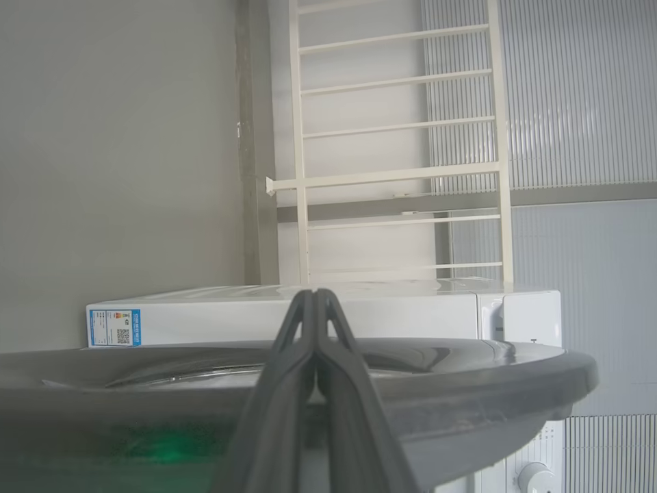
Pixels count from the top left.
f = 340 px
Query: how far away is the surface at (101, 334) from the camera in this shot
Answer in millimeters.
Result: Approximately 571 millimeters.
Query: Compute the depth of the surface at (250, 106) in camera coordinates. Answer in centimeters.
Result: Approximately 110.1 centimeters.
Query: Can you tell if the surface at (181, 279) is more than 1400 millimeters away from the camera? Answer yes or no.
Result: No.
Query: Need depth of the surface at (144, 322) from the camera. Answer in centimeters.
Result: Approximately 55.8 centimeters.
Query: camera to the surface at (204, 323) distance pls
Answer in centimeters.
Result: Approximately 53.6 centimeters.
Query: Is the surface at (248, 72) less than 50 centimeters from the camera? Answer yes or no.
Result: No.
